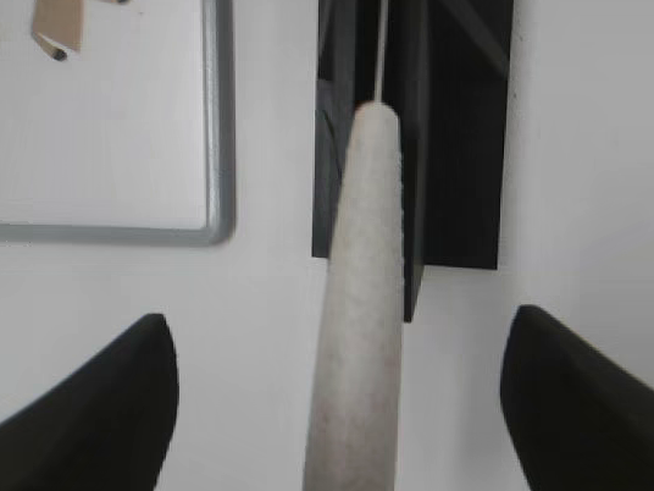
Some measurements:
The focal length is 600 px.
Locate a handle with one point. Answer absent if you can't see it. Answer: (365, 367)
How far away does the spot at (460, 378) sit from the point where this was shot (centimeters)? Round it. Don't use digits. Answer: twenty-six centimetres
